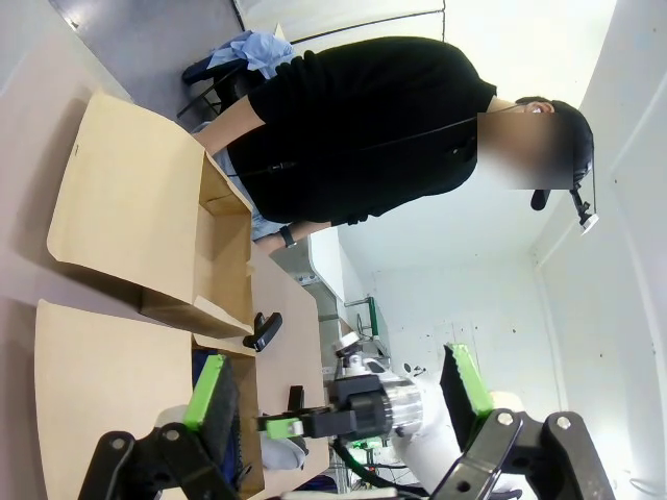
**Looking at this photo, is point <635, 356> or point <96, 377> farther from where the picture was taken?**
point <635, 356>

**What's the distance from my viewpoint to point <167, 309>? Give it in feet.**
1.5 ft

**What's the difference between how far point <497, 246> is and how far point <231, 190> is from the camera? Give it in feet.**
10.7 ft

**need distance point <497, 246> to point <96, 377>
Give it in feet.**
13.6 ft

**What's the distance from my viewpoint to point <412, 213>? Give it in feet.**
11.7 ft

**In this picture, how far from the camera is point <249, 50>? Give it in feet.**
6.8 ft

